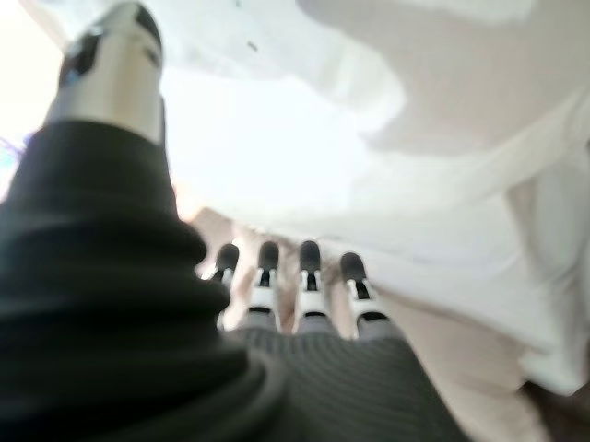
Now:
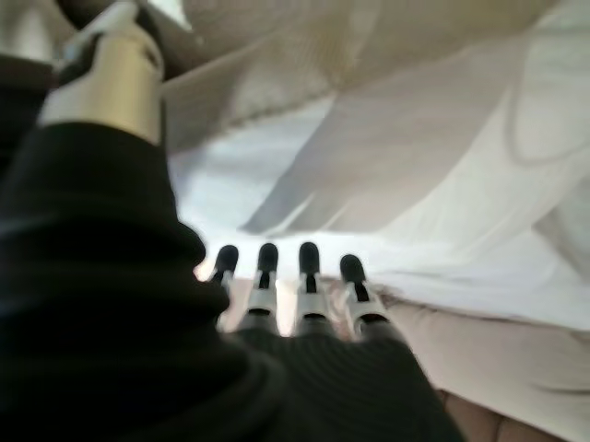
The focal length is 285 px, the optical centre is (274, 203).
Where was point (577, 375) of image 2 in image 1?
[489, 378]
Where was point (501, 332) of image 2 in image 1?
[433, 325]
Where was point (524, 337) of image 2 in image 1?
[452, 333]
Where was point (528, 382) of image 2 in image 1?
[442, 374]
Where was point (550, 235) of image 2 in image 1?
[524, 224]
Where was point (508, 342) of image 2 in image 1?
[437, 334]
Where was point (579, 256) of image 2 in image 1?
[540, 255]
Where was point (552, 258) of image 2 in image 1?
[516, 248]
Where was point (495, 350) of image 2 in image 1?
[422, 339]
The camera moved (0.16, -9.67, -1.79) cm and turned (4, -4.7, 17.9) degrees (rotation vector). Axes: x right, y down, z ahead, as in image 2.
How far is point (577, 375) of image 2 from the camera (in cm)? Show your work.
Same point in image 1: (489, 378)
Lens distortion: too large to triangulate
Depth by eye: about 57.9 cm
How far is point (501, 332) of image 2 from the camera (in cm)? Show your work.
Same point in image 1: (433, 325)
Lens distortion: too large to triangulate
Depth by eye: about 67.8 cm
